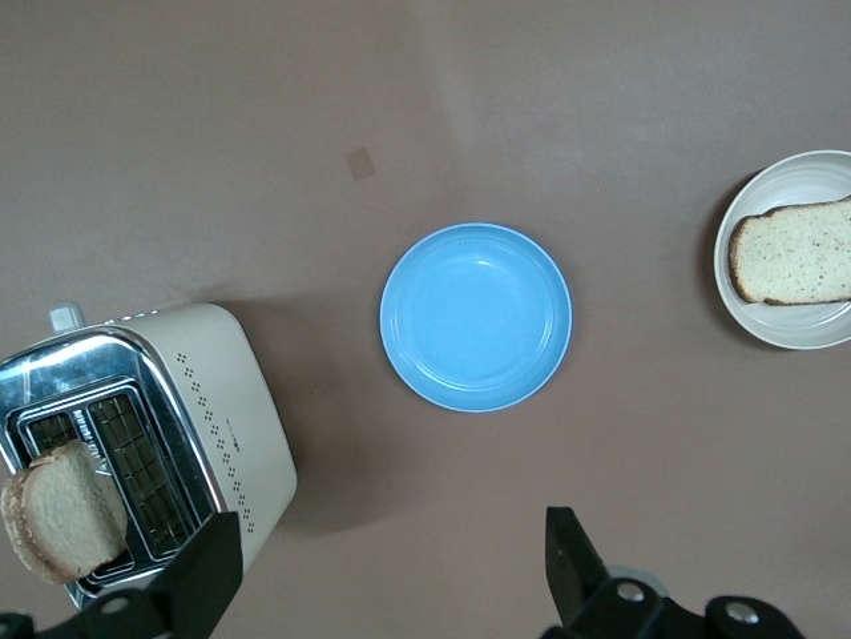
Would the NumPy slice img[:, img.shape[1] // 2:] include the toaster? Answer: no
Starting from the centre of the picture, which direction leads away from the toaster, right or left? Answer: right
